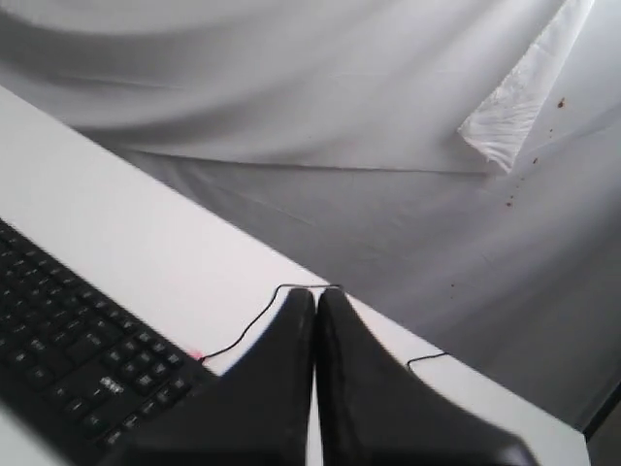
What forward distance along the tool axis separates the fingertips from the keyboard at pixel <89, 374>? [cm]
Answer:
24.8
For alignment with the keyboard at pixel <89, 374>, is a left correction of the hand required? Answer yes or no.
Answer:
Yes.
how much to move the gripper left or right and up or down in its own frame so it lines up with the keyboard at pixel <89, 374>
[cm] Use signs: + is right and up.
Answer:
-19.1, -20.5
